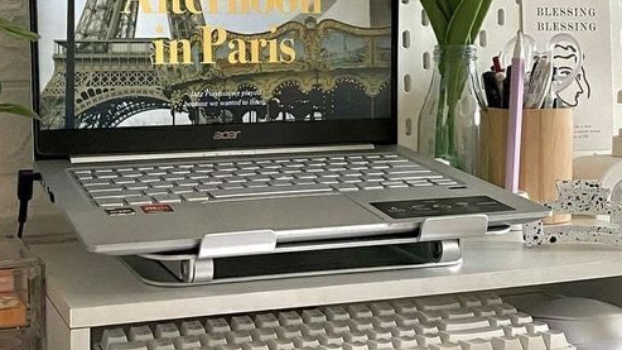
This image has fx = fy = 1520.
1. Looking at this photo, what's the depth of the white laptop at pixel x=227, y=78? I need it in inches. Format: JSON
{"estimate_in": 44.9}
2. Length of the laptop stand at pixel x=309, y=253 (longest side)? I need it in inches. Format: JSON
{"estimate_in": 9.6}
